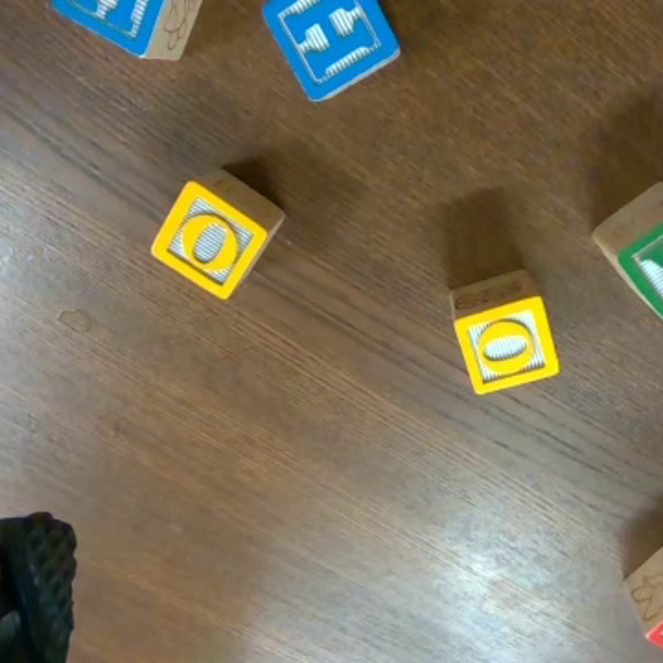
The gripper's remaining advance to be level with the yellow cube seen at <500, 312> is 4 in.
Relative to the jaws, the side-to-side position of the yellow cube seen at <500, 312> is 2 in to the right.
